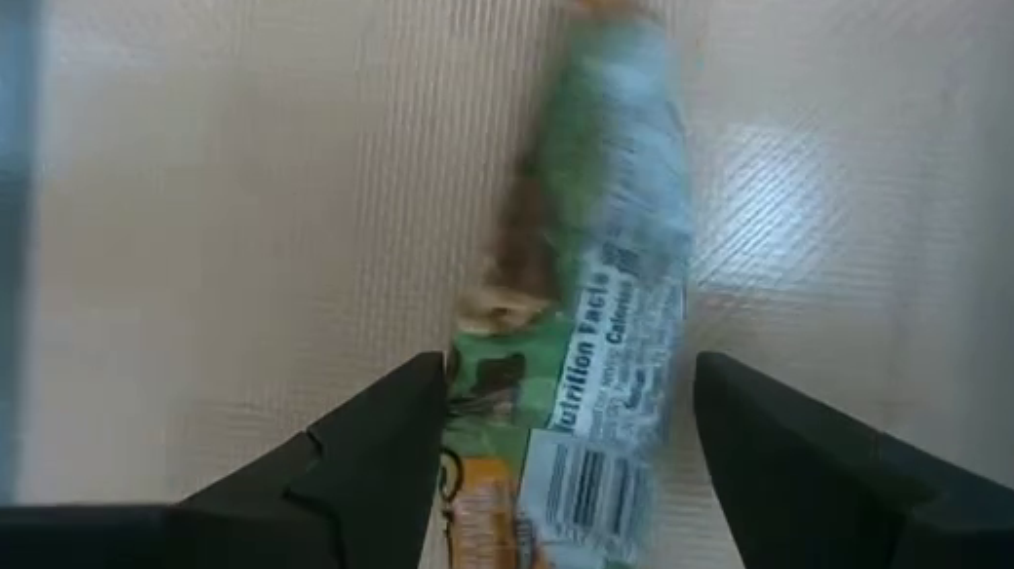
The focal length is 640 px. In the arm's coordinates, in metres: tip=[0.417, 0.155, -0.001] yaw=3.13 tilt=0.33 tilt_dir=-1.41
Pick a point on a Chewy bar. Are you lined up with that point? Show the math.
Chewy bar: at (568, 336)
Going straight down, the gripper lands at: (570, 375)
Gap right in the picture: about 0.000 m
Gap up in the picture: about 0.008 m
Picture right, in the arm's axes = (cos(yaw), sin(yaw)) = (cos(3.13), sin(3.13)) = (-1.000, 0.012)
Picture up, in the arm's axes = (-sin(yaw), cos(yaw)) = (-0.012, -1.000)
Move = gap right * picture right + gap up * picture up = 0.000 * (-1.000, 0.012) + 0.008 * (-0.012, -1.000) = (0.000, -0.008) m
Target = tip + move = (0.417, 0.155) + (0.000, -0.008) = (0.417, 0.147) m
Distance to move = sqrt(0.000^2 + (-0.008)^2) = 0.008 m
Lined up (within 0.02 m)? 0.008 < 0.02, so yes
